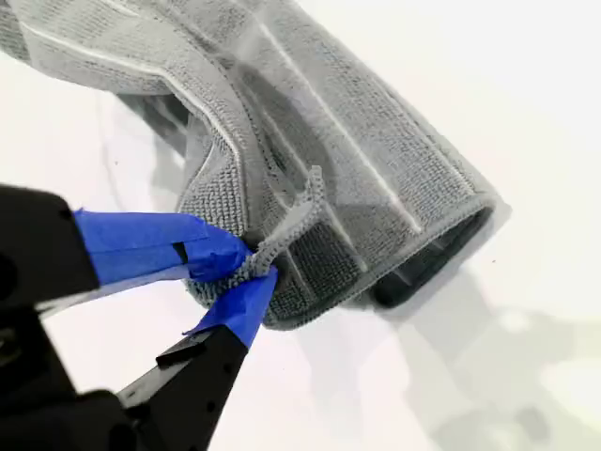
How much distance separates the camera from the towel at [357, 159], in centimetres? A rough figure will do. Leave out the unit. 18
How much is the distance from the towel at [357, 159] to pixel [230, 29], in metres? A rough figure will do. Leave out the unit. 0.10
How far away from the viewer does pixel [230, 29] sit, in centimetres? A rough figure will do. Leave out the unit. 22
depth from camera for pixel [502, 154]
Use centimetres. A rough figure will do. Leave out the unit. 18
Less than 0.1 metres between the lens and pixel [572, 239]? no
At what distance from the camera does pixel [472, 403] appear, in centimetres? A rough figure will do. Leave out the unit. 20
